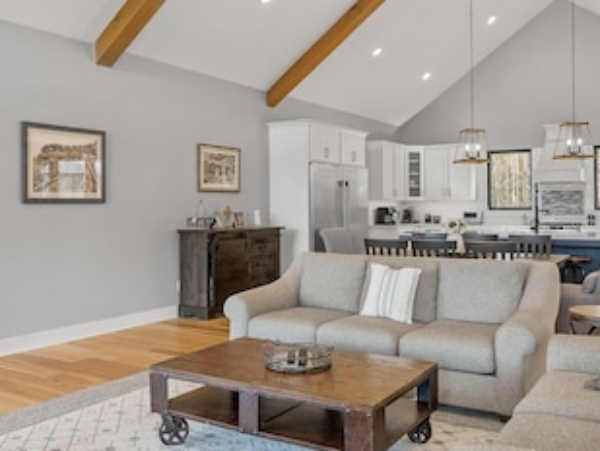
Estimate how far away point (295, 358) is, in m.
3.05
